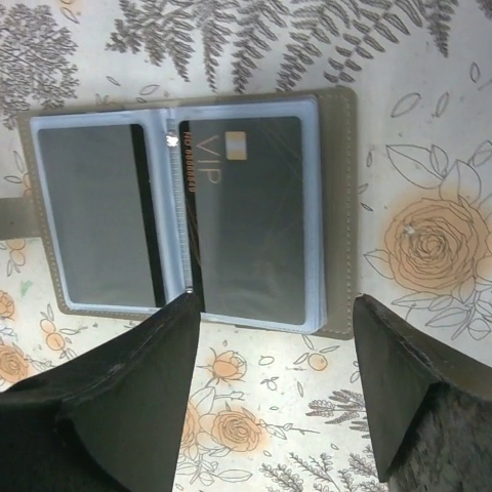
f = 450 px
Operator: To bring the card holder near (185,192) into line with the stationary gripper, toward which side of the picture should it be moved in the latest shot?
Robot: right
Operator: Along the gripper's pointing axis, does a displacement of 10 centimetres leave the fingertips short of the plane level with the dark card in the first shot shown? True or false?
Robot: False
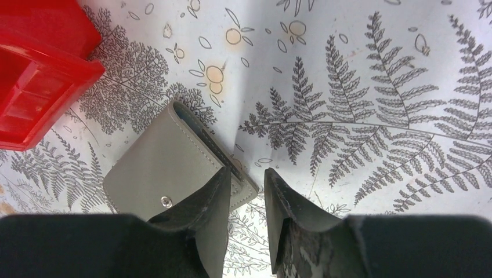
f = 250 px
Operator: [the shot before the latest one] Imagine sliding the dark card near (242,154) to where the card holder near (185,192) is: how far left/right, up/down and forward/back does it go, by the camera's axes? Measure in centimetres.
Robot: left: 2.6, down: 1.3, forward: 1.4
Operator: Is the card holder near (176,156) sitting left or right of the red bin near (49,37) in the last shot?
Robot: right
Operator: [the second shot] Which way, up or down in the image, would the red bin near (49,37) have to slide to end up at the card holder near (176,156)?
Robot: down
